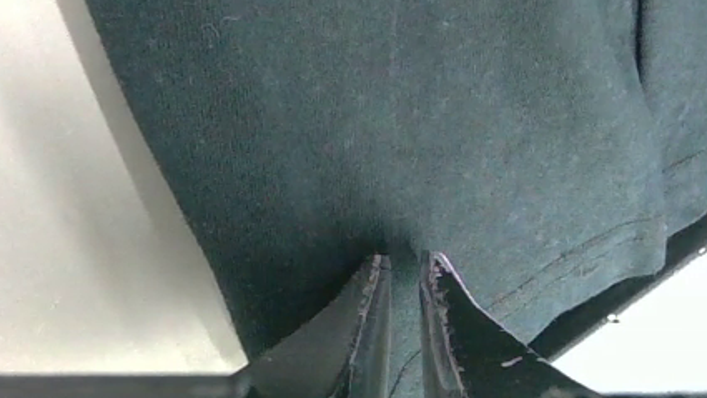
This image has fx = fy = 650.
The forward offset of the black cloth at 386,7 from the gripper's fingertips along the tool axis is one inch.
